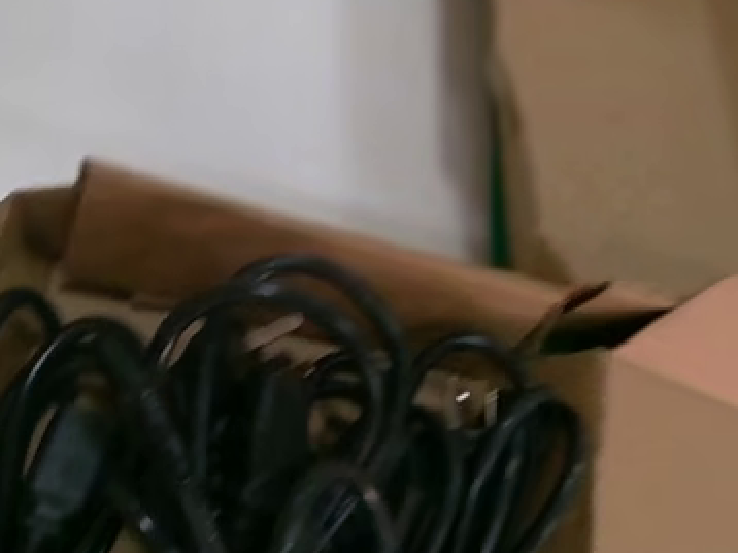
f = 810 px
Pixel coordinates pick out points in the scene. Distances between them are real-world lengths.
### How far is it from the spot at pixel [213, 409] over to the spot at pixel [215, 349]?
0.8 in

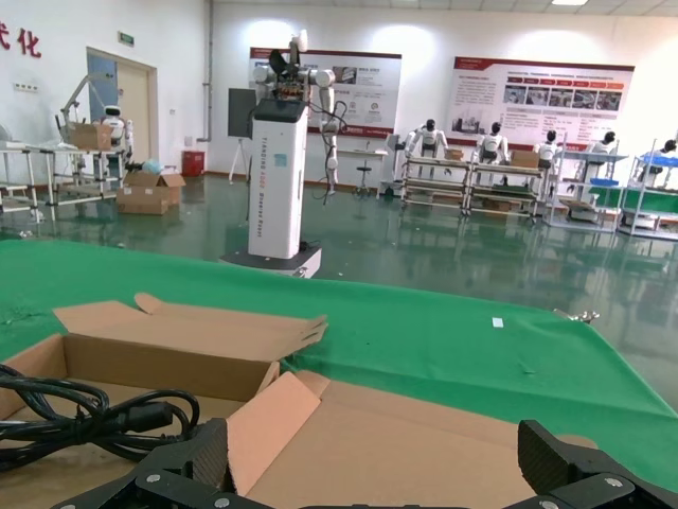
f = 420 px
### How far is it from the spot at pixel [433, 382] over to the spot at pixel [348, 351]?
4.9 in

